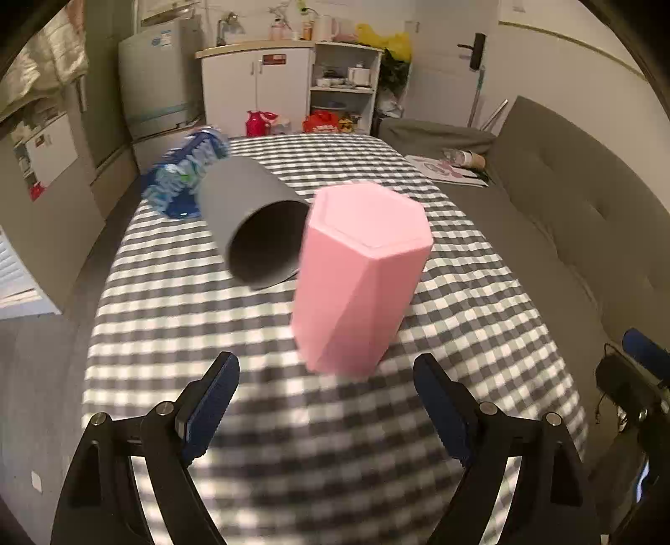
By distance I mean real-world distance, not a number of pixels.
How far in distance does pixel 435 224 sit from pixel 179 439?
27.9 centimetres

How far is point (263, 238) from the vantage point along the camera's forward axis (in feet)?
0.690

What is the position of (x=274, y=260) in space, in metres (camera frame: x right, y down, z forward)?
(-0.040, -0.021, 0.201)

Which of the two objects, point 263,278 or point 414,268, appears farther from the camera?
point 263,278

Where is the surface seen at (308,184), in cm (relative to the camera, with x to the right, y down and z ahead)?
(-2.0, -12.2, 28.9)

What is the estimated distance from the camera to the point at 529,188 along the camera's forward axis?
0.693 m

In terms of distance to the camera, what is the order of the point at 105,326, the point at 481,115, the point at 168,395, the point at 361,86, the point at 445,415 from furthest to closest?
the point at 361,86, the point at 481,115, the point at 105,326, the point at 168,395, the point at 445,415

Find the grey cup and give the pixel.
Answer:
(251, 221)

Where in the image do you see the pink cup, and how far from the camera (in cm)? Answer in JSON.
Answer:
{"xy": [362, 278], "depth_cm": 8.8}

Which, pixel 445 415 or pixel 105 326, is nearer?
pixel 445 415

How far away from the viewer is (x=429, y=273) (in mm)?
209

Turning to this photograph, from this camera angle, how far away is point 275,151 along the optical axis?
0.354 meters

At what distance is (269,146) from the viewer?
14.46 inches

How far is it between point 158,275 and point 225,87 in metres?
1.707

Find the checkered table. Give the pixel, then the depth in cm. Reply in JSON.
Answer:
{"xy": [268, 439], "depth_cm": 12.2}

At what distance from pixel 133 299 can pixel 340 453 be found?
0.192 metres

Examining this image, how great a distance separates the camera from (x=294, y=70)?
121.3 centimetres

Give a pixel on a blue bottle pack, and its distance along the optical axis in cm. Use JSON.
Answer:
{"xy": [188, 172], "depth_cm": 20.3}

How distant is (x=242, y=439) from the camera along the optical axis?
0.120 metres

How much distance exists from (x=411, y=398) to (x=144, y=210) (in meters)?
0.334

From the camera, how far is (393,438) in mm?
126
